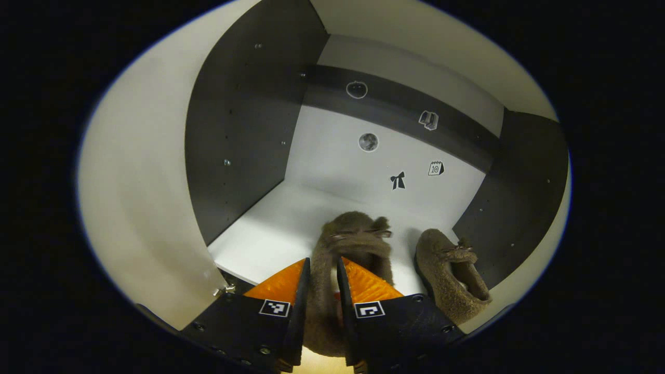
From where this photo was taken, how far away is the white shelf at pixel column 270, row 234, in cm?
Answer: 24.2
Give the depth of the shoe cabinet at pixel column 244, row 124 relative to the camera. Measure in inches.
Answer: 6.7
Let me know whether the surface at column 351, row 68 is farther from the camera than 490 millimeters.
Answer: no
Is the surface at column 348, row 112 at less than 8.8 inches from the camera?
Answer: no
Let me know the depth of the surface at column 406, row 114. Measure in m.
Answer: 0.290
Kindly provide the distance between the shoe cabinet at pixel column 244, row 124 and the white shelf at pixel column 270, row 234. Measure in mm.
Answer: 185
